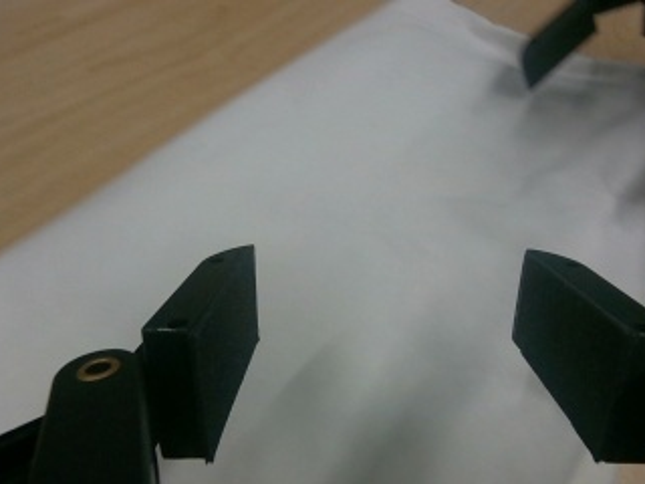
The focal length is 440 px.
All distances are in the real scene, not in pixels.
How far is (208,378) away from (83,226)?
0.122 meters

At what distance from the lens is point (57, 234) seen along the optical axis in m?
0.164

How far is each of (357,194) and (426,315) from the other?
0.060 meters

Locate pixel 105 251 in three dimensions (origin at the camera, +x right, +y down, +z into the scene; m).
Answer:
(-0.077, 0.003, 0.160)

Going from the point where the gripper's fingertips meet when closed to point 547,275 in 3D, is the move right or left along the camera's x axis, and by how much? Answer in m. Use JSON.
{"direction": "right", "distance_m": 0.029}

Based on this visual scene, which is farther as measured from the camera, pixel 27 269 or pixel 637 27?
pixel 637 27

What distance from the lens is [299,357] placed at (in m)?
0.139

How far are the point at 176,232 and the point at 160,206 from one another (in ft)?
0.052

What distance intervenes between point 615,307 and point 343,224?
0.370 ft

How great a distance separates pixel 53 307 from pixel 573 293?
14.9cm

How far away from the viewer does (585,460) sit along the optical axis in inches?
4.92

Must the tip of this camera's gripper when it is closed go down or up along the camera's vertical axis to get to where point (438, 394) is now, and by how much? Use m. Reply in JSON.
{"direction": "down", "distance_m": 0.040}

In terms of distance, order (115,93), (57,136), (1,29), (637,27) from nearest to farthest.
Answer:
(57,136) → (115,93) → (1,29) → (637,27)

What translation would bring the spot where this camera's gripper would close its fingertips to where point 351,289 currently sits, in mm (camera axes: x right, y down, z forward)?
(-5, 9, 43)

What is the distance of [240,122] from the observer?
0.209 m

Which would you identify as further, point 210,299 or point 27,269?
point 27,269

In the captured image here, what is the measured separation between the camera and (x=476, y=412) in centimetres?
13.3

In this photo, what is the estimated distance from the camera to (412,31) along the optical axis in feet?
0.901

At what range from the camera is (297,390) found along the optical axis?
0.439 ft

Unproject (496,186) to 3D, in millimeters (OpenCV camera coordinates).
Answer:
(78, -25, 193)

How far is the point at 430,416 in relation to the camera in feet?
0.431

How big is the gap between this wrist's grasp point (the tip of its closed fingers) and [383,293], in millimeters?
44

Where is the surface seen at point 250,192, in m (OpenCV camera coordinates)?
(-0.029, -0.020, 0.181)

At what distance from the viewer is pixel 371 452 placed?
0.409 feet

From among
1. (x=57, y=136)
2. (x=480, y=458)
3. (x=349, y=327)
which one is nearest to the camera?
(x=480, y=458)

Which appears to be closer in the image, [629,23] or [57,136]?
[57,136]

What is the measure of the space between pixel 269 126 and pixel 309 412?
13.3 cm
